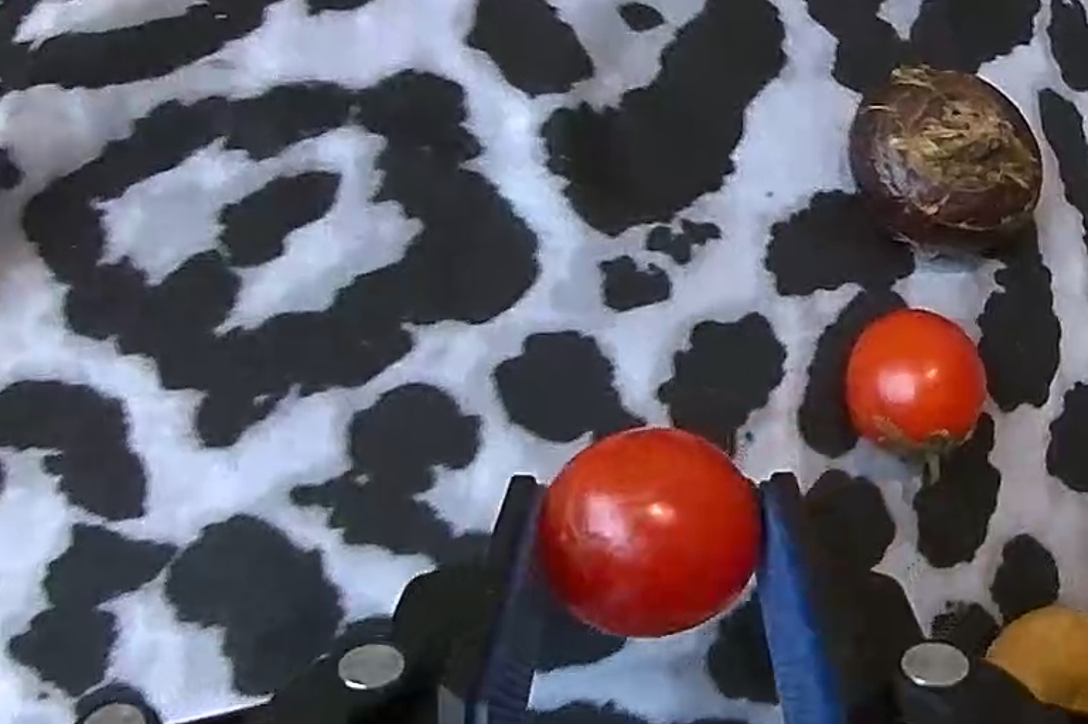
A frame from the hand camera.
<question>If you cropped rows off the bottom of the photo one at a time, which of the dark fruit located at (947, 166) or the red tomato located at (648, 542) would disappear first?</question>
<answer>The red tomato</answer>
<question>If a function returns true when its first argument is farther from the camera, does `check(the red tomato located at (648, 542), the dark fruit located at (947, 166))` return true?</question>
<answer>No</answer>
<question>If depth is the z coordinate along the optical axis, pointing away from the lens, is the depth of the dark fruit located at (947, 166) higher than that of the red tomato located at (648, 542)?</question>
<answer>Yes</answer>
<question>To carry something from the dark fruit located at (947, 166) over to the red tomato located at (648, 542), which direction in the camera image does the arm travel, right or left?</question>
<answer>Left</answer>
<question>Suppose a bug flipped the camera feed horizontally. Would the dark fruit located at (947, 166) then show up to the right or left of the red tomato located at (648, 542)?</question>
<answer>Left</answer>
